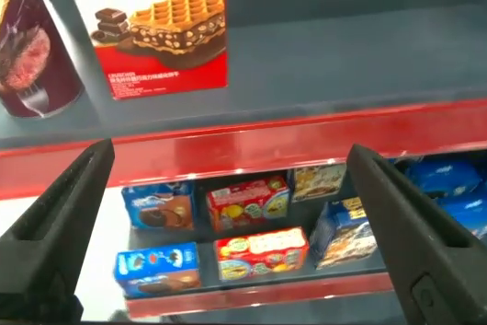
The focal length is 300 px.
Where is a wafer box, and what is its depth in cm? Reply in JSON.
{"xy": [156, 38], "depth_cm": 19.6}
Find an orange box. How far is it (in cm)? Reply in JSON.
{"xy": [256, 254], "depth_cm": 45.1}
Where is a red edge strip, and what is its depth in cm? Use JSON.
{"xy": [360, 284], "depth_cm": 49.9}
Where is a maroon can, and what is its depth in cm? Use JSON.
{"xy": [3, 31], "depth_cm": 17.6}
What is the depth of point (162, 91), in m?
0.225
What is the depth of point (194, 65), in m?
0.214
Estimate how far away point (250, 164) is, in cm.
21.9
